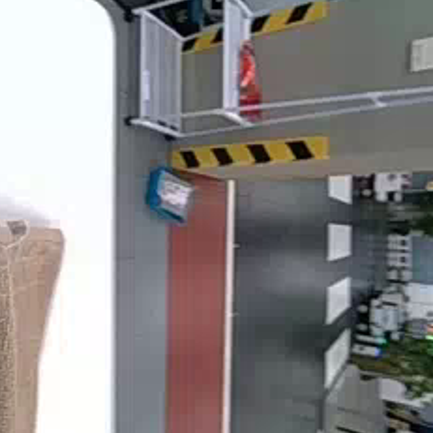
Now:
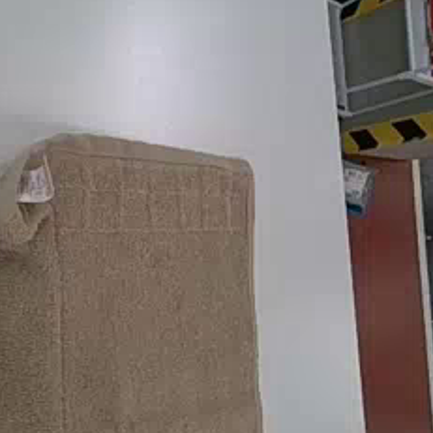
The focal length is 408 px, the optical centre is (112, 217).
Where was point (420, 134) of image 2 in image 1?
[230, 161]
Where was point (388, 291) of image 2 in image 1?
[200, 290]
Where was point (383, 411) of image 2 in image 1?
[186, 391]
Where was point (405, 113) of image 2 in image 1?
[221, 142]
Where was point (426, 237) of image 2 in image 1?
[234, 245]
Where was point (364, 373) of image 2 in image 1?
[174, 361]
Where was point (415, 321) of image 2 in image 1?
[218, 315]
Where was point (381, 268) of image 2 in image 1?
[195, 271]
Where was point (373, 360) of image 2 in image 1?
[182, 349]
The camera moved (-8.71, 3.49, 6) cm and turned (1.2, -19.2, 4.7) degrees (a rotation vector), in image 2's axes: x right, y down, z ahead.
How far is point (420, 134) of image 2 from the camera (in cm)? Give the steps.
In image 1: (230, 161)
Lens distortion: too large to triangulate
Depth ~ 173.8 cm
